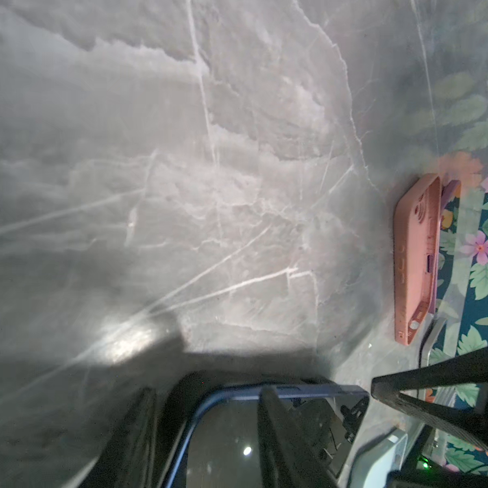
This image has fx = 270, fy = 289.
Query: If the end effector travels 10 centimetres straight along where it's pointed, does it stop short of the salmon-pink phone case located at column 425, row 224?
Result: Yes
Query: How far apart sideways are the gripper tips and the salmon-pink phone case, and in what direction?
Result: Right: 22.0 centimetres
